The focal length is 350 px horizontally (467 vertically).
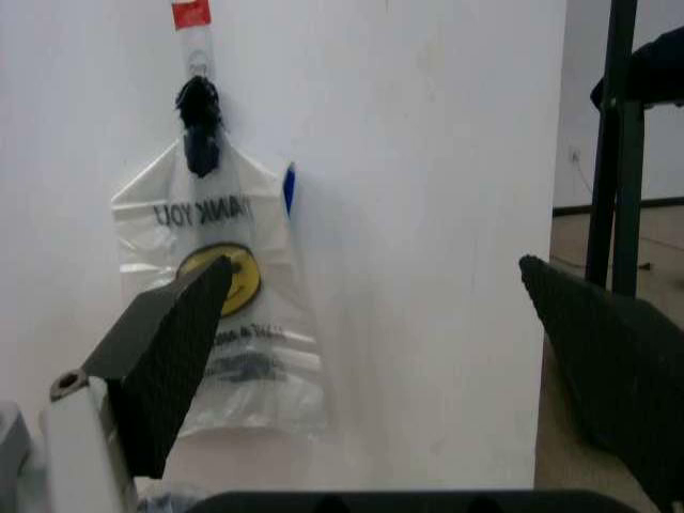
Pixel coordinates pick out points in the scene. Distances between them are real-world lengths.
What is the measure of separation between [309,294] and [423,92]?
27.9 centimetres

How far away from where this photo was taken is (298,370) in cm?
51.9

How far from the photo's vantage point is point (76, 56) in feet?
1.555

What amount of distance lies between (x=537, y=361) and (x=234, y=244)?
1.665 ft

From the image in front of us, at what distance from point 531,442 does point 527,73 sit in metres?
0.458

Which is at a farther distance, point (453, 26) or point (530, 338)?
point (530, 338)

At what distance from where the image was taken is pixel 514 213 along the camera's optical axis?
0.523 metres

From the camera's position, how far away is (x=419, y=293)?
0.546 metres

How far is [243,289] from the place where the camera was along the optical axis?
53.0 centimetres

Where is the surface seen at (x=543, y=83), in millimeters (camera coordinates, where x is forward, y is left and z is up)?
(487, -290, 186)

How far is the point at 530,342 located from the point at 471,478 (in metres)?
0.204

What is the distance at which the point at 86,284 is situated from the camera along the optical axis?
0.537 metres

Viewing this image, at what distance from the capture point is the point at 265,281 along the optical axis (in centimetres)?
52.0

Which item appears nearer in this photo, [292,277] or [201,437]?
[292,277]

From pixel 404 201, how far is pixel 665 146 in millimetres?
2483

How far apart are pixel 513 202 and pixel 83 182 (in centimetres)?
64.0

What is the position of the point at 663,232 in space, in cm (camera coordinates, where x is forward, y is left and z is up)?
(210.2, -198.8, 12.2)

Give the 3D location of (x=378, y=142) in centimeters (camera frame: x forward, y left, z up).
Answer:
(50.1, -5.8, 12.6)

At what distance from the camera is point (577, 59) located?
6.532 feet

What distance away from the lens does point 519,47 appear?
47.8 centimetres
